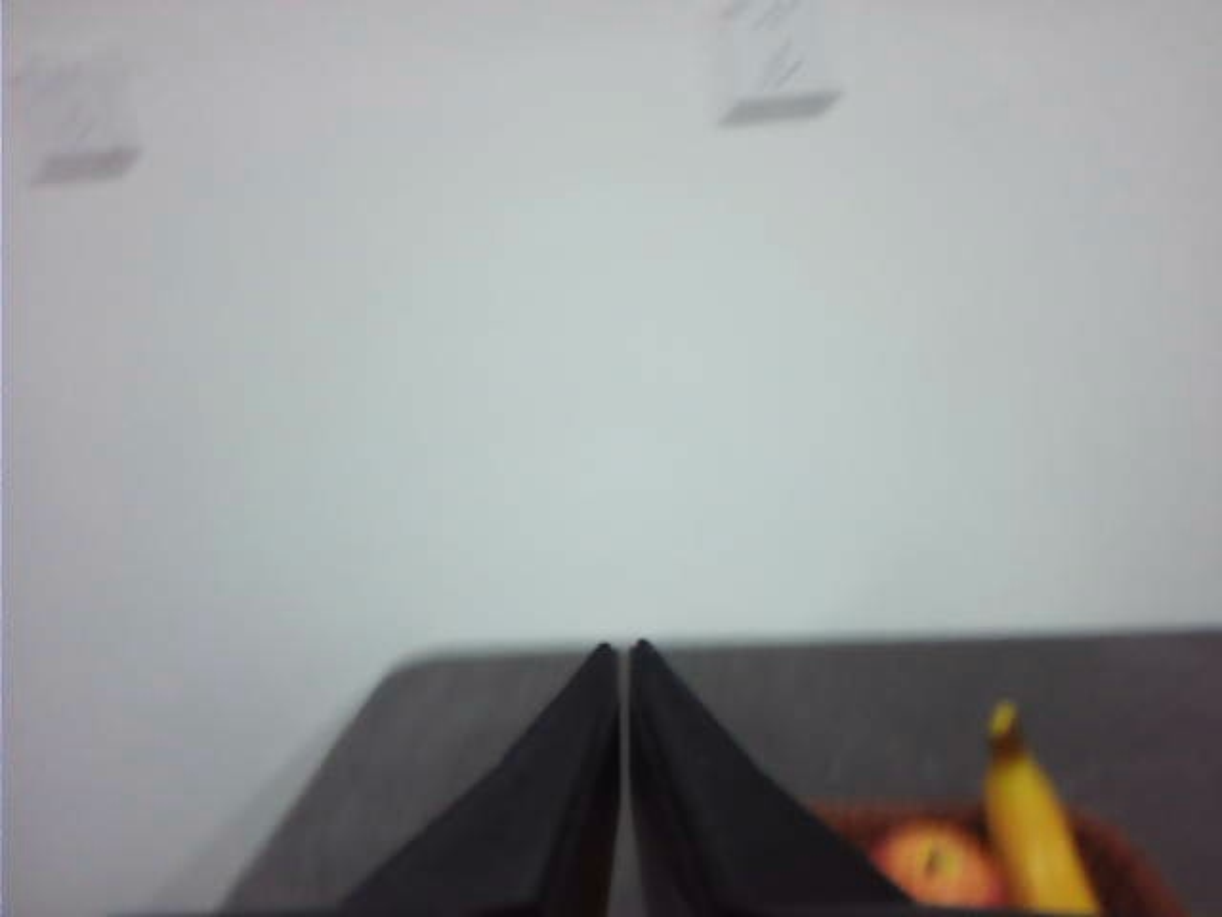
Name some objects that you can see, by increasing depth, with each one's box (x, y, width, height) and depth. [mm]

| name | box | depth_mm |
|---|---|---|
| red apple | [871, 820, 135, 87] | 391 |
| brown bowl | [811, 800, 377, 117] | 406 |
| yellow banana | [983, 701, 117, 214] | 409 |

